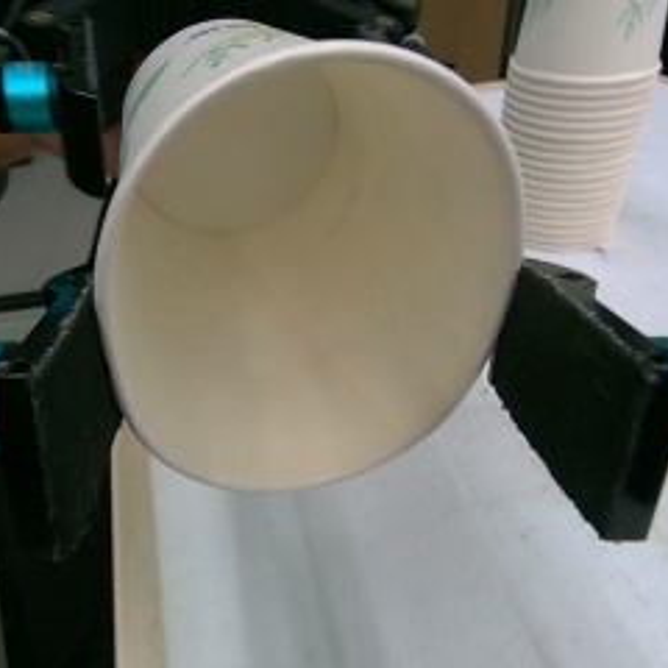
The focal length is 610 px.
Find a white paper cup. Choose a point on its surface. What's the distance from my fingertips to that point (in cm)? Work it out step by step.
Where the fingertips would meet: at (311, 368), depth ≈ 11.2 cm
White paper cup: at (585, 37), depth ≈ 28.4 cm
Forward = object depth - fingertip depth = 28.4 - 11.2 = 17.2 cm
Right of the fingertips ≈ 14.3 cm
Down from the fingertips ≈ -14.6 cm
Total distance = sqrt(forward^2 + right^2 + down^2) = sqrt(17.2^2 + 14.3^2 + (-14.6)^2) = 26.7 cm
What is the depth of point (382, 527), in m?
0.209
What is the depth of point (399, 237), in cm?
12.0
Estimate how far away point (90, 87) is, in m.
0.124
